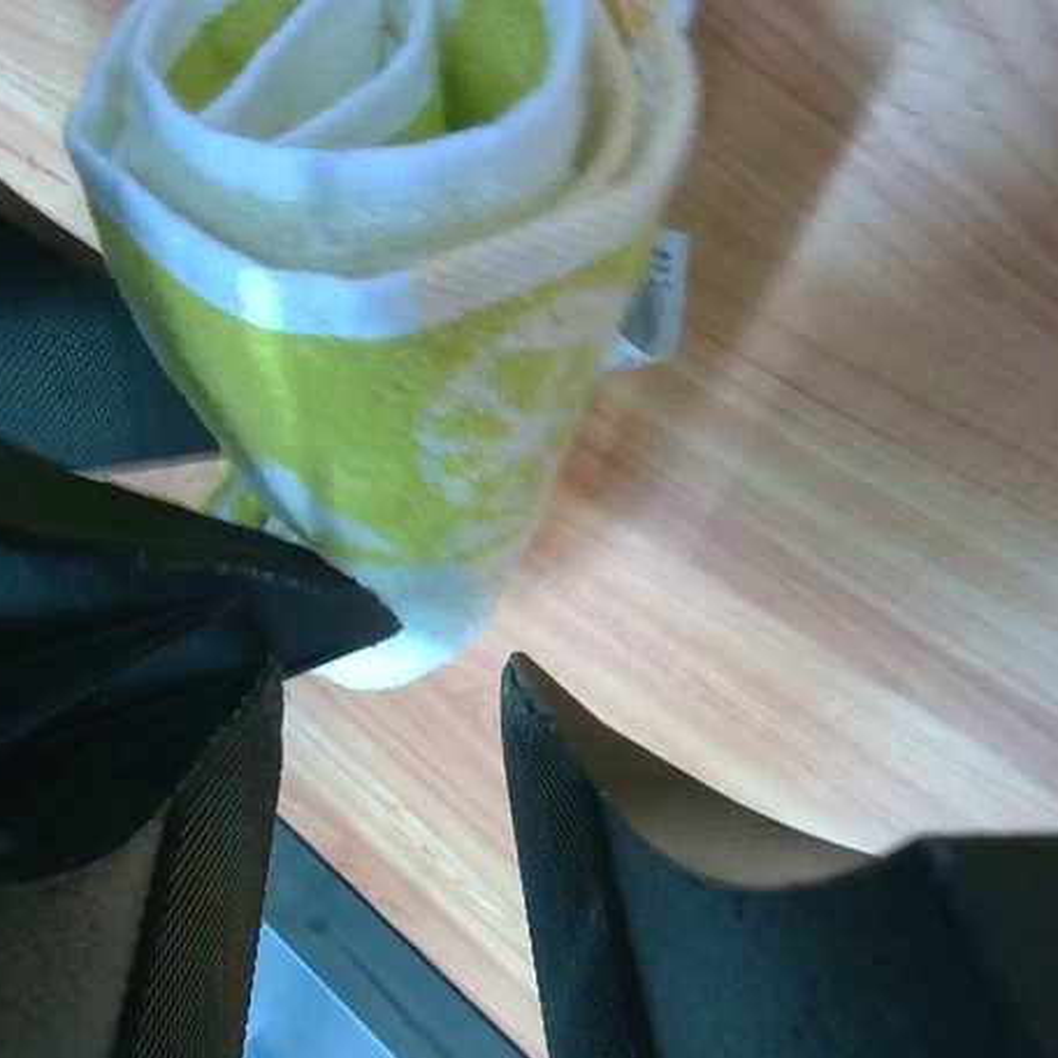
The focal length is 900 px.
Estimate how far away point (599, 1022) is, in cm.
7.7
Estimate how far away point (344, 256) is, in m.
0.09
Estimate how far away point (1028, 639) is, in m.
0.13
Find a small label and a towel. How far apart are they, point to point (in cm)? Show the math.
Small label: pixel (657, 307), depth ≈ 13.7 cm
Towel: pixel (374, 209), depth ≈ 9.0 cm
Offset in the image plane ≈ 4.2 cm
Depth offset = 13.7 - 9.0 = 4.7 cm
Straight-line distance = sqrt(offset in the image plane^2 + depth offset^2) = sqrt(4.2^2 + 4.7^2) = 6.3 cm
